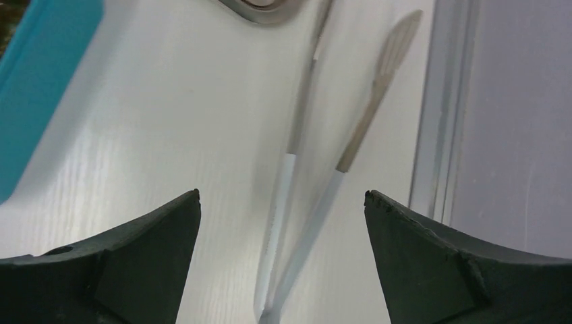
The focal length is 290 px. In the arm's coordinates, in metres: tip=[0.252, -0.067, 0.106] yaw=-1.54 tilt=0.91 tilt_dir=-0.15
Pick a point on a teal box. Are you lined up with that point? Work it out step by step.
Teal box: pixel (40, 59)
Spot straight below the gripper: (256, 183)
Error right in the picture ≈ -0.135 m
Error up in the picture ≈ 0.079 m
Picture right, in the arm's axes = (cos(yaw), sin(yaw)) = (cos(-1.54), sin(-1.54)) = (0.031, -1.000)
Picture up, in the arm's axes = (-sin(yaw), cos(yaw)) = (1.000, 0.031)
Move = error right × picture right + error up × picture up = -0.135 × (0.031, -1.000) + 0.079 × (1.000, 0.031) = (0.075, 0.137) m
Target = tip + move = (0.252, -0.067) + (0.075, 0.137) = (0.327, 0.070) m
Distance to move = √(0.075² + 0.137²) = 0.156 m
Lined up (within 0.02 m)? 0.156 ≥ 0.02, so no
